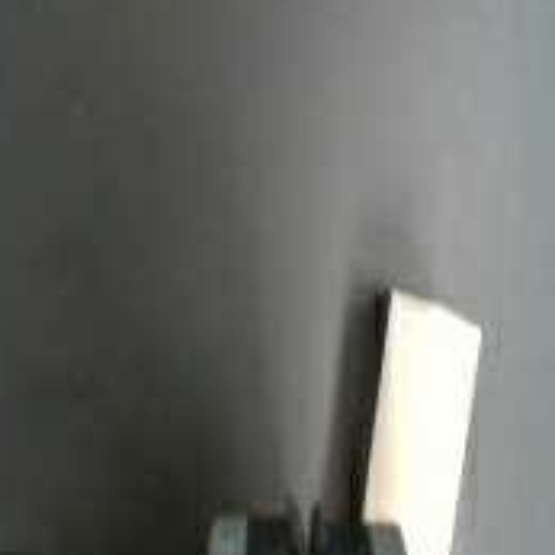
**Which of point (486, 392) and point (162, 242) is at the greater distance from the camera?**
Farther: point (486, 392)

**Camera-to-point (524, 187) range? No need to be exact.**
The depth is 209 mm.

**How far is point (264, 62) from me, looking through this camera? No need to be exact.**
Point (264, 62) sits about 186 mm away.

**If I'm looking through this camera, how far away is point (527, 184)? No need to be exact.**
Depth: 209 mm.

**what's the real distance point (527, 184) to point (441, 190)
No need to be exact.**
I get 38 mm.

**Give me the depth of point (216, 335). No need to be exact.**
Around 190 mm.

